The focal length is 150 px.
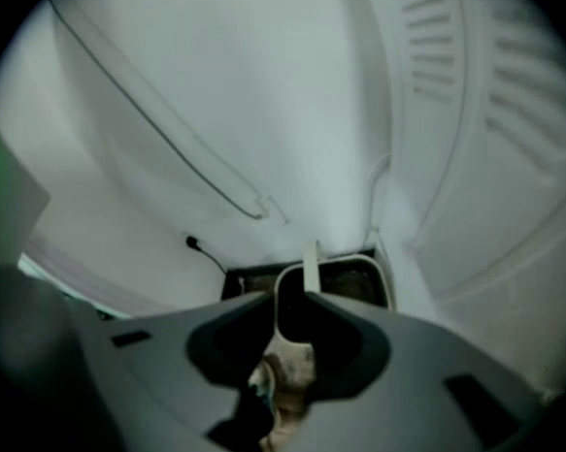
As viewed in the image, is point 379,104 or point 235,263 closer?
point 379,104

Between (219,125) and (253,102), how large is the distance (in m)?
0.060

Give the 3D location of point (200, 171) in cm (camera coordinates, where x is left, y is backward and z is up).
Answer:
(15.0, -23.7, 9.9)

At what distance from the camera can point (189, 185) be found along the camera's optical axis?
265 millimetres

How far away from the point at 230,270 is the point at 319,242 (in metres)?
0.433

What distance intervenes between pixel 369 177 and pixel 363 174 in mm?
14

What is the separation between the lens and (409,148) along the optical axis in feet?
0.417

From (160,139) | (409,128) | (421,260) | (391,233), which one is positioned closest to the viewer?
(409,128)

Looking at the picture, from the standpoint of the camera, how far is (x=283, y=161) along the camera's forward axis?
218 millimetres

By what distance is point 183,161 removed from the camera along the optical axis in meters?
0.220

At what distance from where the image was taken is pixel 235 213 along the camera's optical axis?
0.325m

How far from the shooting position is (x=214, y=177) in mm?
247

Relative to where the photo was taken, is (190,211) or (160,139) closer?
(160,139)

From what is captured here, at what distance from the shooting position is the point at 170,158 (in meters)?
0.216

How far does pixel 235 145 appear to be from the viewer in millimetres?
201

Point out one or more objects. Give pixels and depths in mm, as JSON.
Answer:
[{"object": "white wall", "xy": [266, 94], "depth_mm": 143}]

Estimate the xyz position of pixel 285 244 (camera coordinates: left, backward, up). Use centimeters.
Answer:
(-0.8, -42.3, -5.5)

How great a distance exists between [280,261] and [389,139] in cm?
47.1
